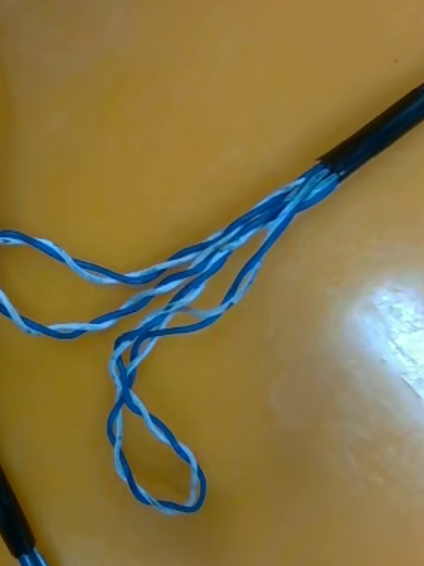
The distance between the lens and the point at (6,227) is 96 millimetres.
The estimated depth of the point at (353,115) from the camera is 104 millimetres.
Judging by eye, the point at (281,242) is 104 millimetres from the camera.
The estimated distance from the point at (279,501) to the point at (6,227) is 73 millimetres.
The point at (409,172) and the point at (300,251) are 23 millimetres apart.
Judging by eye, the point at (279,501) is 115 millimetres from the camera.
From the point at (265,145) to the point at (281,242) it is 16 millimetres.
Seen from the camera, the point at (265,145) lies at a depth of 102 millimetres.
